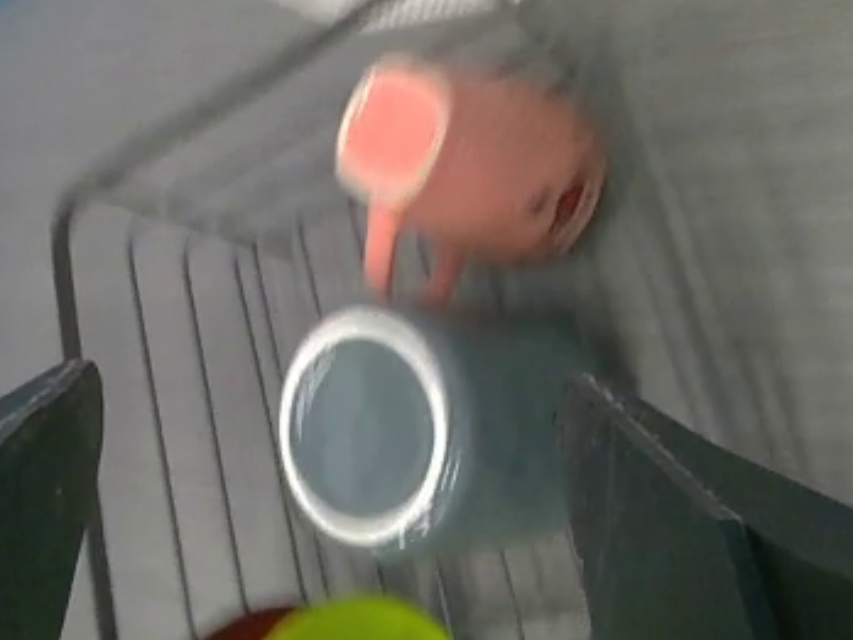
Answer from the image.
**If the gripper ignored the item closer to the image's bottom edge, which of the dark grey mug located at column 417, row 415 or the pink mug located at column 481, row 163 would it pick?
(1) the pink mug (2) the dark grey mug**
1

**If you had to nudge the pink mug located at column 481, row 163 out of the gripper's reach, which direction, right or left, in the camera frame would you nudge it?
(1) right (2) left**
1

